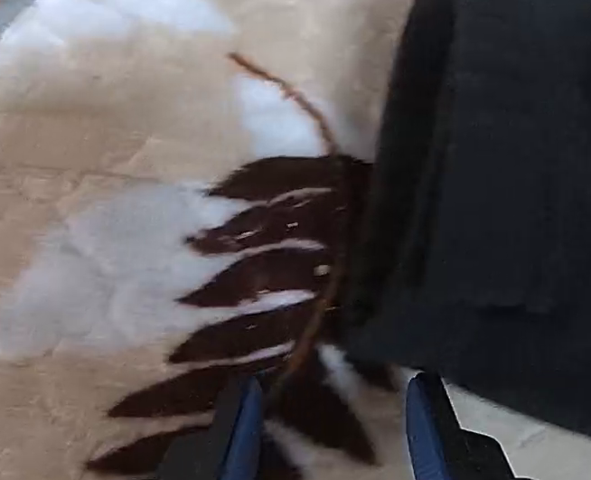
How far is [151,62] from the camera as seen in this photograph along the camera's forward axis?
0.14 metres

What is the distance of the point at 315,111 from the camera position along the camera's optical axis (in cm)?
14.5

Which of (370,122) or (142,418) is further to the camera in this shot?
(370,122)

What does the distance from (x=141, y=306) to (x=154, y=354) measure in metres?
0.01

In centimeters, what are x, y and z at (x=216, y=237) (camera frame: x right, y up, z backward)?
(-1.9, 0.1, -13.1)

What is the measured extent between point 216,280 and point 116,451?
4.6cm

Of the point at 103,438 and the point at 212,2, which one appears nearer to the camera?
the point at 103,438

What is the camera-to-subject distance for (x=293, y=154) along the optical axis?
0.459 feet

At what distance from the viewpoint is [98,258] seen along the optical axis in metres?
0.13

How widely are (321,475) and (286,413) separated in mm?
17

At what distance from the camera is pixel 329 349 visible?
0.13 metres

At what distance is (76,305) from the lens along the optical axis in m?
0.12

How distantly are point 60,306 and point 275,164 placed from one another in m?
0.06

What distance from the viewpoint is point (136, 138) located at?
13.5cm

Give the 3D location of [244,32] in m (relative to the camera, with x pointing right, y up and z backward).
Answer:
(-0.015, 0.059, -0.150)

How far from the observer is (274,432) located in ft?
0.39

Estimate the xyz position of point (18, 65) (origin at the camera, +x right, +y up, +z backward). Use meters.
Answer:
(-0.079, 0.049, -0.138)

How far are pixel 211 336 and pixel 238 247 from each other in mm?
22

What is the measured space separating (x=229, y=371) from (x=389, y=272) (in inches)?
1.67

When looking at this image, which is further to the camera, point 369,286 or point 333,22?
point 333,22

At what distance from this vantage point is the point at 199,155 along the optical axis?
136 mm
